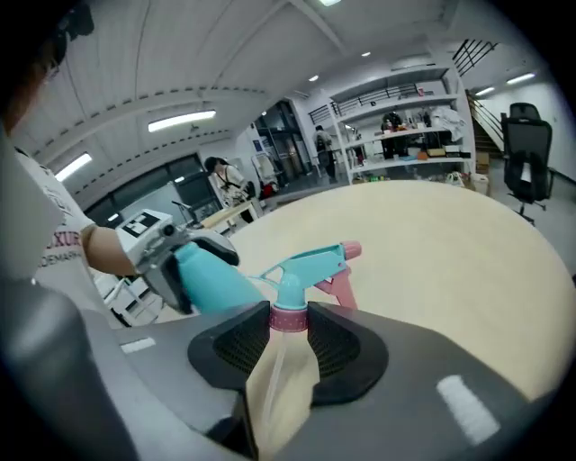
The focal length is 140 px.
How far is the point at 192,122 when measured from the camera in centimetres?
207.9

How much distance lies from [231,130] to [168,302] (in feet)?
16.179

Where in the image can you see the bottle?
(211, 279)

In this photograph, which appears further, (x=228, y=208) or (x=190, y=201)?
(x=190, y=201)

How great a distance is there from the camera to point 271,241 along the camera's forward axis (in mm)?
446

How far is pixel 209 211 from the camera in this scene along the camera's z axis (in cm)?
377.2

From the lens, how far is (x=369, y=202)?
16.39 inches

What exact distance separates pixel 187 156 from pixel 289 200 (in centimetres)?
324.1

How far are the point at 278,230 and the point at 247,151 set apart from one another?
4748mm

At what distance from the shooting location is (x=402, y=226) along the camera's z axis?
25.0 cm

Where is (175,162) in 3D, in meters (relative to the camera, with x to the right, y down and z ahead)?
(-3.127, -2.000, 2.846)

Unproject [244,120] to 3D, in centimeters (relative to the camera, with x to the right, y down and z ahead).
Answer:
(-120.0, -312.5, 296.2)

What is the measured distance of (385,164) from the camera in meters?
1.585

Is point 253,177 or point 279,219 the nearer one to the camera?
point 279,219

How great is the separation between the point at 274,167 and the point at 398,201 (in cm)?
495.1

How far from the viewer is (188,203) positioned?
3306 mm

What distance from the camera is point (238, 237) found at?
0.585 metres

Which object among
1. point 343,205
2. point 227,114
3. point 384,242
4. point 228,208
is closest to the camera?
point 384,242
